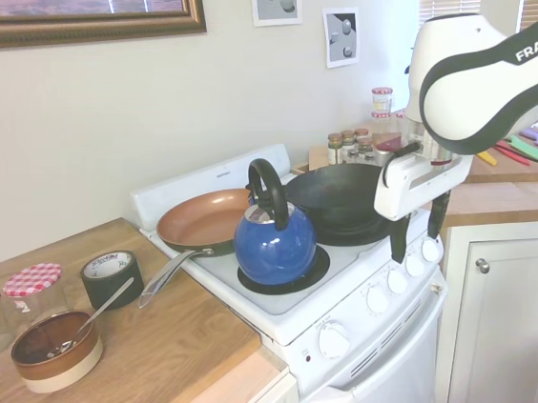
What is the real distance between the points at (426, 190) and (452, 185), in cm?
7.4
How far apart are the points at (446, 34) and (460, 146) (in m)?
0.148
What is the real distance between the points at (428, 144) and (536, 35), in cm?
20.2
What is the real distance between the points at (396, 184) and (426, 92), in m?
0.138
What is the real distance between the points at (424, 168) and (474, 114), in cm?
16.9
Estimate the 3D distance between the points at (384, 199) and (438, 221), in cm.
16.5
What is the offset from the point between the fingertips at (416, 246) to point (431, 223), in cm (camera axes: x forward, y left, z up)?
1.3, -2.9, 3.6
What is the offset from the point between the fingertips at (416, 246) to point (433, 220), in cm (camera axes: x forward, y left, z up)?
0.8, -3.1, 4.1
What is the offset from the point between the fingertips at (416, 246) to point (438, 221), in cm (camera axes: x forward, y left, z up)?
0.1, -3.6, 4.0
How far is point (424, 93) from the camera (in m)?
0.394
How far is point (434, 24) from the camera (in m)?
0.447
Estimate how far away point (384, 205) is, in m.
0.500
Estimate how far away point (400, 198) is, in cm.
49.4
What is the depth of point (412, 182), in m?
0.506
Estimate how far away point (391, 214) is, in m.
0.500
